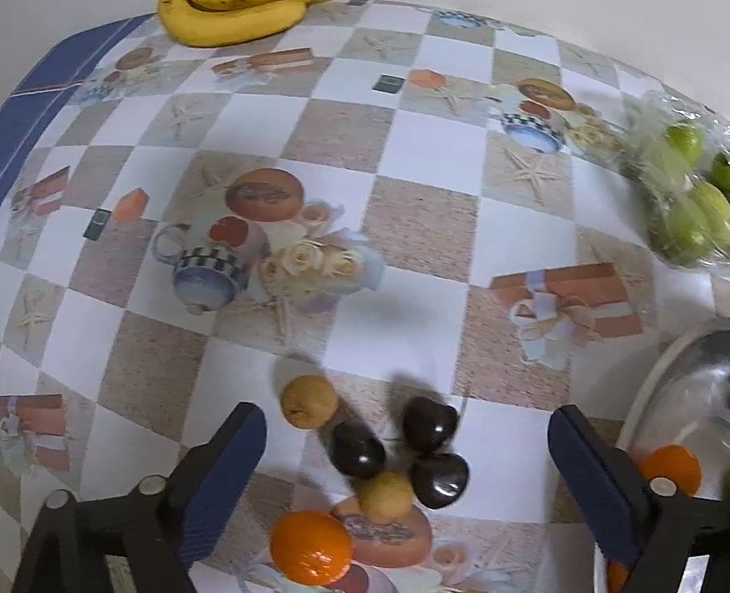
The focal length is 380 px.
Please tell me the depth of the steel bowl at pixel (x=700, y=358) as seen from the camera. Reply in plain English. The estimated depth of the steel bowl at pixel (x=700, y=358) from the camera is 0.169 m.
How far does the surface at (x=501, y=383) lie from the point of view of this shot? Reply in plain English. The camera is separated from the surface at (x=501, y=383) by 0.186 m.
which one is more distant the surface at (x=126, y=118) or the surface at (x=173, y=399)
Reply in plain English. Between the surface at (x=126, y=118) and the surface at (x=173, y=399), the more distant from the lens is the surface at (x=126, y=118).
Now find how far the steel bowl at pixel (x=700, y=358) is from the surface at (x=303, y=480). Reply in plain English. Going straight from the surface at (x=303, y=480) to the steel bowl at pixel (x=700, y=358) covers 0.249 m.
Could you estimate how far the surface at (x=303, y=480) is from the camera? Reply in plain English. From where the picture was taken, the surface at (x=303, y=480) is about 0.172 m away.
